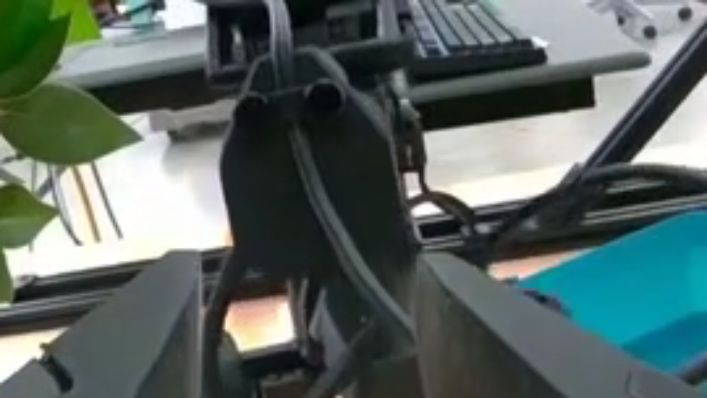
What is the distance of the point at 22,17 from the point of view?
194mm

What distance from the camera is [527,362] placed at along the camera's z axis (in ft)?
0.258

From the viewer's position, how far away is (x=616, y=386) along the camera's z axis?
0.244 feet

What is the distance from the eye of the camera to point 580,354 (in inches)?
3.15

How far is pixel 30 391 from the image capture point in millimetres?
66

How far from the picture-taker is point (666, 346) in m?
0.719

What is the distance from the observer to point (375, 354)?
0.310 m

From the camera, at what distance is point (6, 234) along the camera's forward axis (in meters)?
0.216
